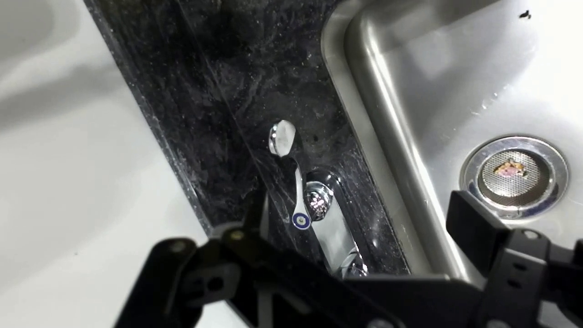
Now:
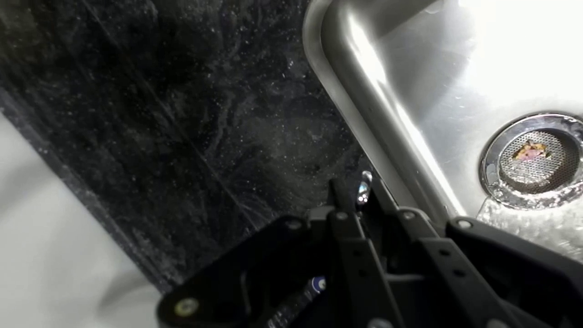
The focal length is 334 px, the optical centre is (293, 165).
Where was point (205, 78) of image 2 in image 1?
[246, 56]
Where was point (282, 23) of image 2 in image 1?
[307, 25]
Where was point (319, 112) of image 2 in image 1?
[324, 96]
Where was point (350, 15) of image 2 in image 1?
[369, 28]
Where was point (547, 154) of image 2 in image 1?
[524, 173]
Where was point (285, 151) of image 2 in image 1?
[294, 122]
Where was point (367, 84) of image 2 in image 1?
[376, 85]
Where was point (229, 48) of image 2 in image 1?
[267, 37]
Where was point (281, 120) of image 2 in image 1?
[295, 97]
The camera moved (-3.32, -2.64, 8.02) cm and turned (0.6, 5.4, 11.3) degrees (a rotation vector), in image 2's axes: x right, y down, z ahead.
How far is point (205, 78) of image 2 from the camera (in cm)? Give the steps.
In image 1: (246, 56)
Lens distortion: small
Corrected for the turn = (246, 56) rotated by (-0.6, -5.4, -11.3) degrees = (193, 72)
Parallax in x = 193 − 205 = -12 px
Pixels from centre = 193 − 293 = -100 px
Depth = (focal length × move right − pixels from centre × move ahead) ÷ parallax = (334 × (-3.32) − (-100) × 8.02) ÷ (-12) = (-1108.88 − (-802)) ÷ (-12) = -306.88 ÷ (-12) = 25.6 cm
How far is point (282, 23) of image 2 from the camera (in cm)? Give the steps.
In image 1: (307, 25)
Lens distortion: small
Corrected for the turn = (307, 25) rotated by (-0.6, -5.4, -11.3) degrees = (248, 32)
Parallax in x = 248 − 282 = -34 px
Pixels from centre = 248 − 293 = -45 px
Depth = (focal length × move right − pixels from centre × move ahead) ÷ parallax = (334 × (-3.32) − (-45) × 8.02) ÷ (-34) = (-1108.88 − (-360.9)) ÷ (-34) = -747.98 ÷ (-34) = 22.0 cm
